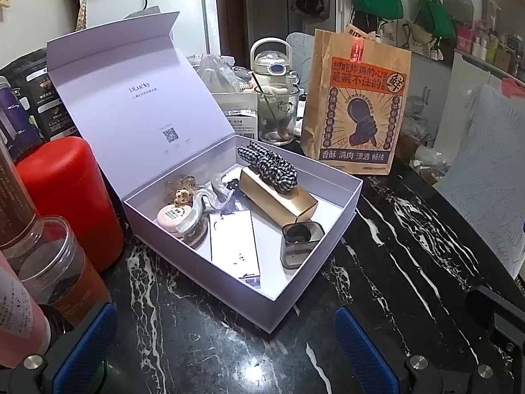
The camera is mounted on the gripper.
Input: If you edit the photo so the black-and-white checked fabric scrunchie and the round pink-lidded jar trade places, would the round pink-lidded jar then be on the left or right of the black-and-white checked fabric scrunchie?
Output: right
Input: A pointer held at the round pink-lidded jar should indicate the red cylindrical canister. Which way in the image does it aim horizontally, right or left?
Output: left
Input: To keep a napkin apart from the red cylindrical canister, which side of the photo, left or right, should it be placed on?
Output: right
